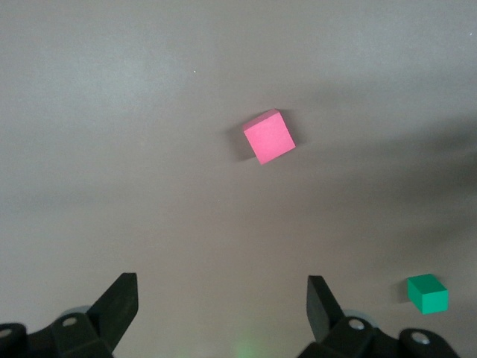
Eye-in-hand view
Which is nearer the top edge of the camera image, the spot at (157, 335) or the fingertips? The fingertips.
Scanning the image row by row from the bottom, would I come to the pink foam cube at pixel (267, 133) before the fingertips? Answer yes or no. No.
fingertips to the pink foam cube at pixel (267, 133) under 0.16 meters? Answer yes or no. No.
